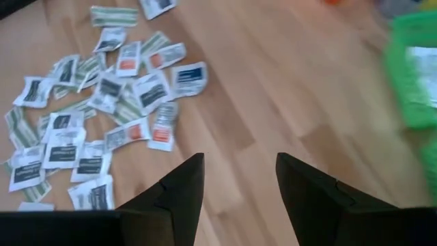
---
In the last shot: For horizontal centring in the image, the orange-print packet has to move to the right.
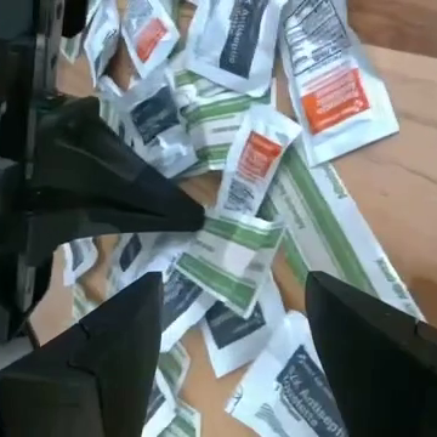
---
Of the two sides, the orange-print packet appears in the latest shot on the right.
